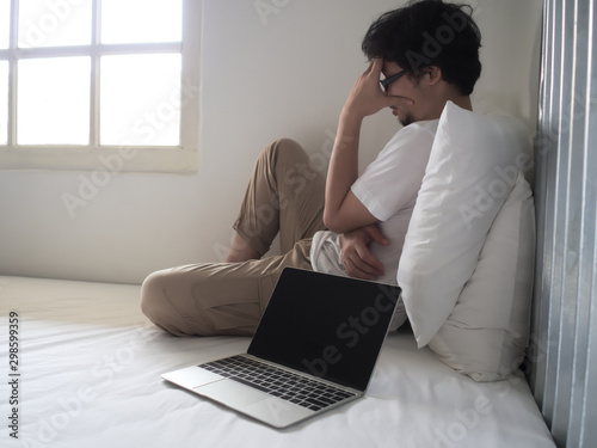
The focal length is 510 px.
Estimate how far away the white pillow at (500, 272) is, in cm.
92.4
